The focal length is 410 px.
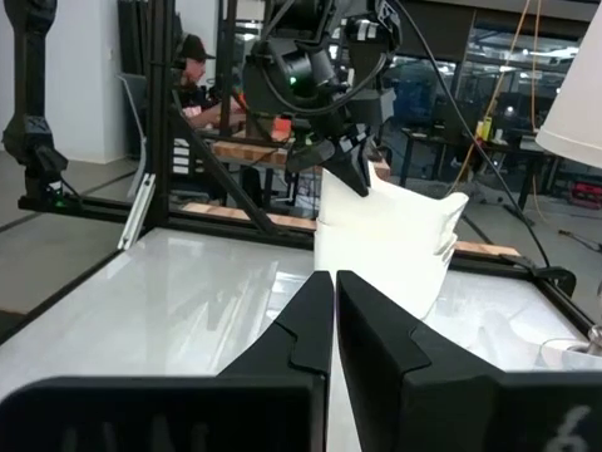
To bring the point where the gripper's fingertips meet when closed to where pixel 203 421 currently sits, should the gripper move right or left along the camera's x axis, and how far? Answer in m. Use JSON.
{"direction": "left", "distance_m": 0.020}

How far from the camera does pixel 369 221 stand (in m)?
0.558

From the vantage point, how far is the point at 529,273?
29.63 inches

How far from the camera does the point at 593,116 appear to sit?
0.340 meters

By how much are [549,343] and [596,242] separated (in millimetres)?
3661

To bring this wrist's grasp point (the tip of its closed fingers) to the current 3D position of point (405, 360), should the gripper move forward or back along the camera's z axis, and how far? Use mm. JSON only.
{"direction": "back", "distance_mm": 46}

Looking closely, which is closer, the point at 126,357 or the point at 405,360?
the point at 405,360

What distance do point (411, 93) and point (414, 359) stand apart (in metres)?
4.692

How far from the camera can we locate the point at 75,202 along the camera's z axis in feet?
2.715

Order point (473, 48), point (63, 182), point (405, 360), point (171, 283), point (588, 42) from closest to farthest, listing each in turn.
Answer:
point (405, 360)
point (588, 42)
point (171, 283)
point (63, 182)
point (473, 48)

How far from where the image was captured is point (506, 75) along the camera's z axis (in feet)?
14.112

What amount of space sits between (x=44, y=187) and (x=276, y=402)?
36.49 inches

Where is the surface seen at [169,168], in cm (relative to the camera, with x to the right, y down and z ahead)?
(-24.6, -10.7, 77.1)

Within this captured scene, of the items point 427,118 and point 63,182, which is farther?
point 427,118

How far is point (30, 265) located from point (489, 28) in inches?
178.88

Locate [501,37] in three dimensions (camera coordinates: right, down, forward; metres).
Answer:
(2.073, -1.956, 4.190)

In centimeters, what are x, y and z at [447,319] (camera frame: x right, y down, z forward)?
(21.0, 13.4, 58.7)

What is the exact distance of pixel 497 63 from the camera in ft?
13.969

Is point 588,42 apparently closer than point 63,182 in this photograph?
Yes

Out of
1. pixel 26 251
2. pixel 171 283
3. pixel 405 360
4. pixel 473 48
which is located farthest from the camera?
pixel 473 48

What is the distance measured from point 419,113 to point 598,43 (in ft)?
14.200

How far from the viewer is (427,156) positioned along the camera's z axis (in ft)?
14.894

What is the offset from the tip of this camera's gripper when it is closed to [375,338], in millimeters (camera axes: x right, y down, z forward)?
(2, 2, -37)

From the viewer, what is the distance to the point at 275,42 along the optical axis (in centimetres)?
42.6

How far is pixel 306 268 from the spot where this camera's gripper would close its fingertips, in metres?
0.594

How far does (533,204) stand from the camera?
14.327ft

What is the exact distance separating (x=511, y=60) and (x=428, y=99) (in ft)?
3.066
